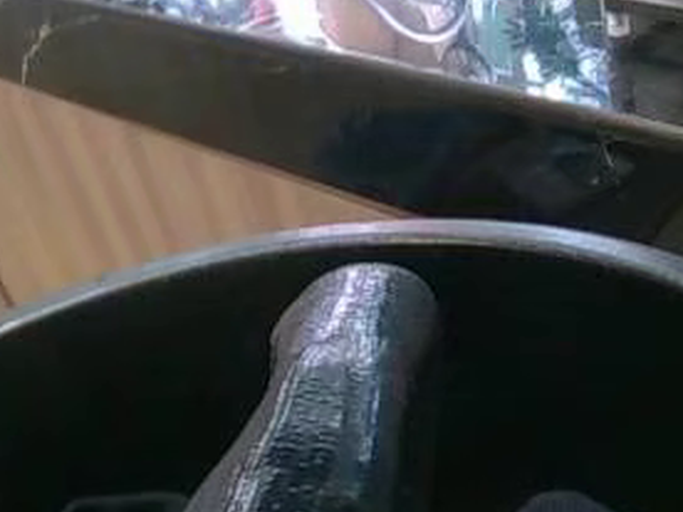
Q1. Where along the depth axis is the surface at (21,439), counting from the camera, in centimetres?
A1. The surface at (21,439) sits about 25.8 centimetres away.

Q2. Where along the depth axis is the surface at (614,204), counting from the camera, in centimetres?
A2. The surface at (614,204) sits about 46.3 centimetres away.

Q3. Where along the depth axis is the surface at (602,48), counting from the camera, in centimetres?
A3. The surface at (602,48) sits about 47.5 centimetres away.

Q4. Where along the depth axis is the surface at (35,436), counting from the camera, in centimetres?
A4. The surface at (35,436) sits about 25.9 centimetres away.

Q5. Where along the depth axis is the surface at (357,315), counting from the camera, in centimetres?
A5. The surface at (357,315) sits about 8.7 centimetres away.

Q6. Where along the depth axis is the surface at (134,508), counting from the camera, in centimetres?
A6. The surface at (134,508) sits about 26.6 centimetres away.

